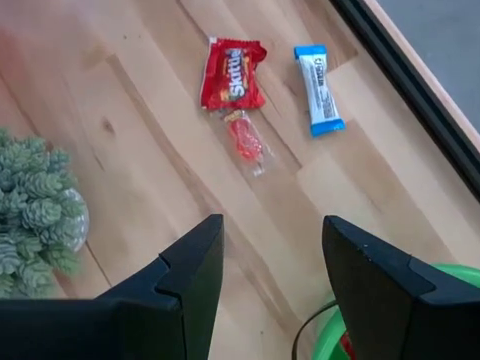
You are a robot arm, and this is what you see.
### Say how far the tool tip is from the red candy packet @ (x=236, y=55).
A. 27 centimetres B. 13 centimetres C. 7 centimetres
A

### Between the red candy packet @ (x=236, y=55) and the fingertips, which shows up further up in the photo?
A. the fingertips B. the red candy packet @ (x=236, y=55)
B

